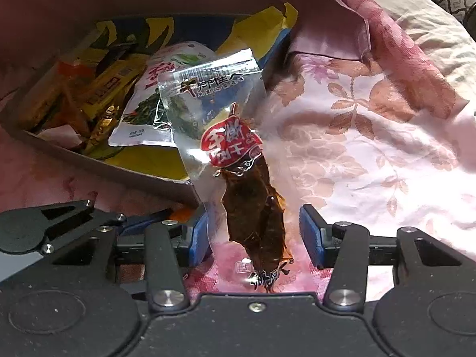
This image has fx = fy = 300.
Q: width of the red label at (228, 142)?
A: ~2.2 centimeters
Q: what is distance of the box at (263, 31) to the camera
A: ~35.7 centimeters
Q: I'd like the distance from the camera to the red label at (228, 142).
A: ~13.0 centimeters
